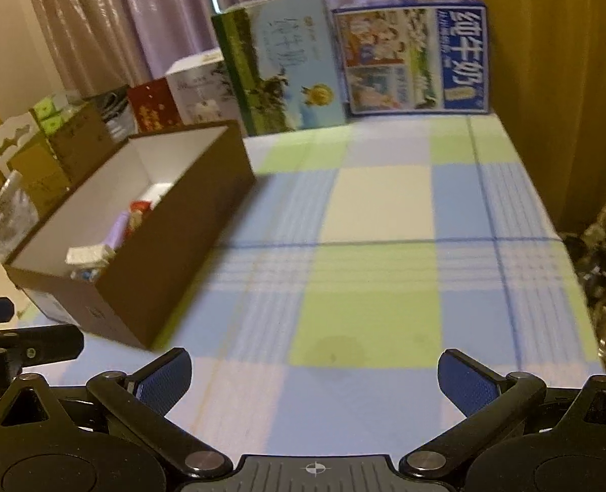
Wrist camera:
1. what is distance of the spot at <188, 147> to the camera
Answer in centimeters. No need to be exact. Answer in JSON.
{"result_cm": 61}
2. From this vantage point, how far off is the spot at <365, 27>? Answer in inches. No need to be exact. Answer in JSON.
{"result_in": 23}
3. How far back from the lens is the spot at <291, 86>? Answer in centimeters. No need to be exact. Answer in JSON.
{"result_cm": 66}
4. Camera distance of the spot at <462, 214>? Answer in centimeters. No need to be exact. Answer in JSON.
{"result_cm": 46}
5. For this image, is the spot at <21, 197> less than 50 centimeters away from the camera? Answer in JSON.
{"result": false}
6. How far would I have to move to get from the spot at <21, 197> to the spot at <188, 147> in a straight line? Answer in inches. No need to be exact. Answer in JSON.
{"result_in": 36}
